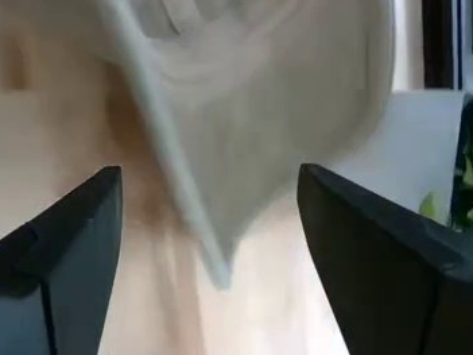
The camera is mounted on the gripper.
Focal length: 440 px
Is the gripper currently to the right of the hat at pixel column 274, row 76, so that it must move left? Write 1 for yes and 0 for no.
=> 0
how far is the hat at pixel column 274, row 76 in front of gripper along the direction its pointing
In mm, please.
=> The along-axis distance from the fingertips to the hat at pixel column 274, row 76 works out to 119 millimeters.
